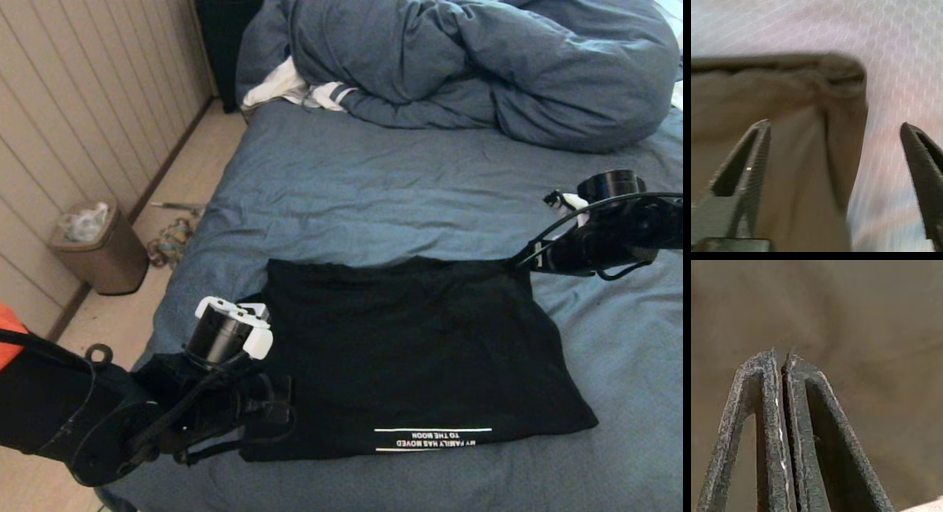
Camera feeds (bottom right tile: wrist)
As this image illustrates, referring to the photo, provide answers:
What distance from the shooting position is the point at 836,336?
172 millimetres

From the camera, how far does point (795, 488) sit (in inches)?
3.56

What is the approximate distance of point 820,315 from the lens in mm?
172

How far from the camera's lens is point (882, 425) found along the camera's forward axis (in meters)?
0.192

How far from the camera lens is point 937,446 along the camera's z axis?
0.203 metres
